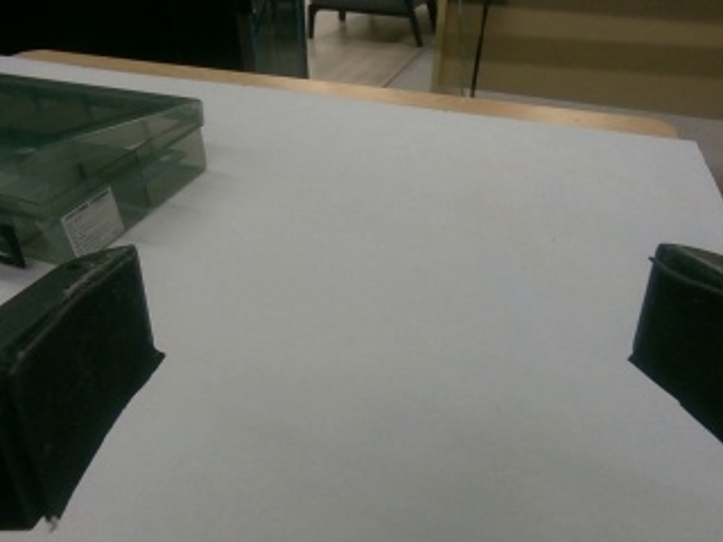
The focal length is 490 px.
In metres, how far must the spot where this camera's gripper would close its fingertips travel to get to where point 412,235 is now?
0.172

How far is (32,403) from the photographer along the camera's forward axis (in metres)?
0.060

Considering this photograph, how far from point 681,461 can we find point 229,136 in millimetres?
358

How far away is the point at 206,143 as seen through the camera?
385 mm

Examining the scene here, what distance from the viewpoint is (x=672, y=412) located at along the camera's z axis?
18.4cm

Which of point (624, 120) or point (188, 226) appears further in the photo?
point (624, 120)

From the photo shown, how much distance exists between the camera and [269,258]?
0.264 meters

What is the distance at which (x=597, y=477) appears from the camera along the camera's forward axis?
16.5 centimetres

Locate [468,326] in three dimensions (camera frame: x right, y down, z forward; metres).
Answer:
(0.048, 0.025, 0.223)

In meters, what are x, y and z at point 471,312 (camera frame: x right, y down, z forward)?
(0.051, 0.019, 0.230)

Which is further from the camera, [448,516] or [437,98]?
[437,98]

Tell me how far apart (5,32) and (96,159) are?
3.254 ft

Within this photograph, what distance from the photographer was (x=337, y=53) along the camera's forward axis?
311.1cm

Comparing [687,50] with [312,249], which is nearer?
[312,249]

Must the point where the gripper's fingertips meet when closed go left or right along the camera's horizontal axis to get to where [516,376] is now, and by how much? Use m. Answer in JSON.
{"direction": "right", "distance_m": 0.055}

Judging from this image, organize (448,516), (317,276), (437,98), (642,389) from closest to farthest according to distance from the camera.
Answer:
(448,516)
(642,389)
(317,276)
(437,98)

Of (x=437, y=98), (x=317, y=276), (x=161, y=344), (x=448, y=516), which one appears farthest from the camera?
(x=437, y=98)

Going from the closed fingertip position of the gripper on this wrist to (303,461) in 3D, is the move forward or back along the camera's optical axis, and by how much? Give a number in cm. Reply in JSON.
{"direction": "forward", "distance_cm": 5.9}

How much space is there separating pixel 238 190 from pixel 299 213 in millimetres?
52

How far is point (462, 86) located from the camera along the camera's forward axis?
151.5 cm

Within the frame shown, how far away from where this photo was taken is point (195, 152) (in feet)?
1.073

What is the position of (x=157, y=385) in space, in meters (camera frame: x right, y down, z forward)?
(-0.083, 0.046, 0.198)

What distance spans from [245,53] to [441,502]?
1.656 meters

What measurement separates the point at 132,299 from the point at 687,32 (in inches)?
63.33

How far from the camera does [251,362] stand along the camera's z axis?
0.680 feet

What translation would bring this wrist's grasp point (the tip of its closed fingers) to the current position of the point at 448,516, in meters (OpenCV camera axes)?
(0.020, 0.072, 0.043)

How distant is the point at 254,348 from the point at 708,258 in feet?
0.566
